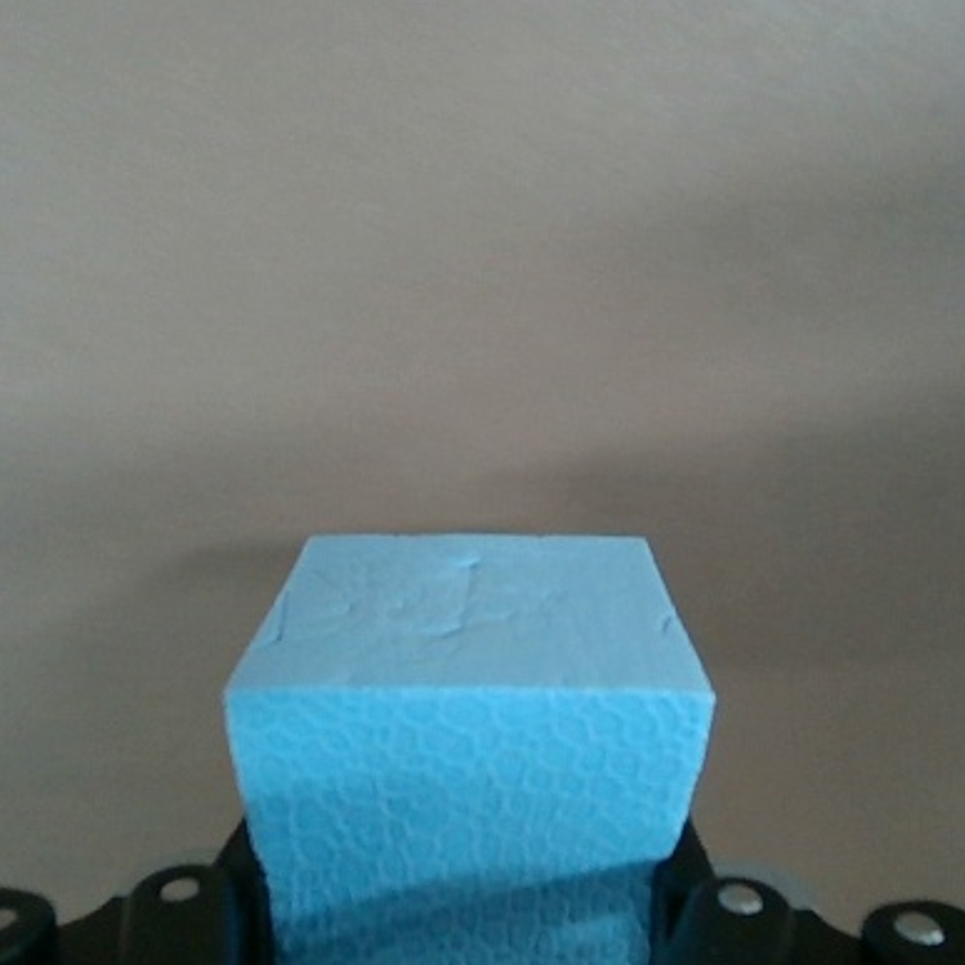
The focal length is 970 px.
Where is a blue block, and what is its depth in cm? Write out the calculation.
Position in the image: (470, 719)
Endpoints: (245, 802), (689, 802)
Size in the image = 689 − 245 = 444 px
Actual size ≈ 5.8 cm
Distance = focal length × actual size ÷ size in the image = 970 × 5.8 ÷ 444 = 12.7 cm
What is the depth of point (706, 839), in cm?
25.6
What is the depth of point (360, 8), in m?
0.191
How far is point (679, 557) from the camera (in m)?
0.235
